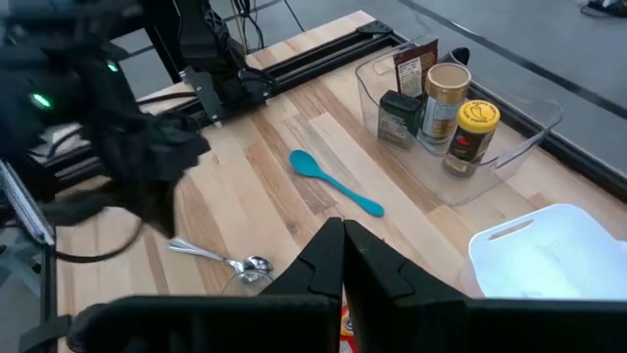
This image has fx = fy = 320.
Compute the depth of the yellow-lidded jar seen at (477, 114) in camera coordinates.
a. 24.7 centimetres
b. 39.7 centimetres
b
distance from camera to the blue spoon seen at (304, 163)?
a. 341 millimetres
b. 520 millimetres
b
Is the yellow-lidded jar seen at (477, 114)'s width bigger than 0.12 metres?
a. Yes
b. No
b
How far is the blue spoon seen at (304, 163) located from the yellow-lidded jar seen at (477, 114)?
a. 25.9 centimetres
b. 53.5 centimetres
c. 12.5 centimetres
a
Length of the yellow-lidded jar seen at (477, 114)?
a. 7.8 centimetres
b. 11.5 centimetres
b
